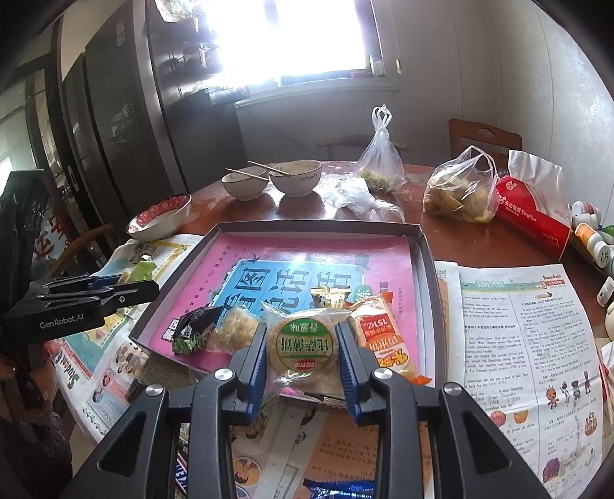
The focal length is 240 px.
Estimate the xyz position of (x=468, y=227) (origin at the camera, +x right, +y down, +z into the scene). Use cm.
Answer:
(28.0, -7.0, 32.8)

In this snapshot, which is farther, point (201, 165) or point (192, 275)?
point (201, 165)

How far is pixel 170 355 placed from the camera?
212 millimetres

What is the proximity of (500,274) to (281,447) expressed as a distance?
0.325m

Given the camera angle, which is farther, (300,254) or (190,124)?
(190,124)

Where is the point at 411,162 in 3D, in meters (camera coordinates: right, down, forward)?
(0.577, -0.576, 1.089)

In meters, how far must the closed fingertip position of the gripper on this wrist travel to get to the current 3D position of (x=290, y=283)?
0.147

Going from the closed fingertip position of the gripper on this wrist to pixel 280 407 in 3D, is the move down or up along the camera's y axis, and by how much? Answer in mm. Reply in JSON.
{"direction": "down", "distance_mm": 81}

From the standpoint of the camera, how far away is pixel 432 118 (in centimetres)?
91.3

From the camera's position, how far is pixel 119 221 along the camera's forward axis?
1.075 m

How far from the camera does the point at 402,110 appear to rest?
0.941m

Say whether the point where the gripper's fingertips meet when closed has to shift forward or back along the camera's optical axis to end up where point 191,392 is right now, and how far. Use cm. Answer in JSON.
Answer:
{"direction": "back", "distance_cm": 6.0}

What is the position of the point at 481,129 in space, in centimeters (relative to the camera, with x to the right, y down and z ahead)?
(82.9, -64.9, 72.0)

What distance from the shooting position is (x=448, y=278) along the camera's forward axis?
24.7 cm

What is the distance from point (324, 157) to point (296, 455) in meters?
1.342

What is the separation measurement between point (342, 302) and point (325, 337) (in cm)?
11.1

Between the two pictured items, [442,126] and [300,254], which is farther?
[442,126]

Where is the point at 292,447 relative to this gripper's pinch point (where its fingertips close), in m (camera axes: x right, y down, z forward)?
(-0.010, 0.104, 0.018)

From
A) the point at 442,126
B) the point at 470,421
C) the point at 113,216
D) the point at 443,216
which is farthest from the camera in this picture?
the point at 113,216

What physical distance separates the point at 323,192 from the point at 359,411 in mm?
477

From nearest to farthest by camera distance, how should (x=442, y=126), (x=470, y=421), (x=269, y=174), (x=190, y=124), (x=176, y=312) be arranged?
1. (x=470, y=421)
2. (x=176, y=312)
3. (x=269, y=174)
4. (x=190, y=124)
5. (x=442, y=126)

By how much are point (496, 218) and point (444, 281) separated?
0.787 feet

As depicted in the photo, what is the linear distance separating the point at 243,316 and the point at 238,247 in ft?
0.547

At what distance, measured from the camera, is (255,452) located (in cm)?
14.5

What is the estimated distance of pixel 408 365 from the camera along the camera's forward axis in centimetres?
15.1

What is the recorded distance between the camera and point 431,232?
33.2 centimetres

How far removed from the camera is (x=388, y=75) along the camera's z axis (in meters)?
0.834
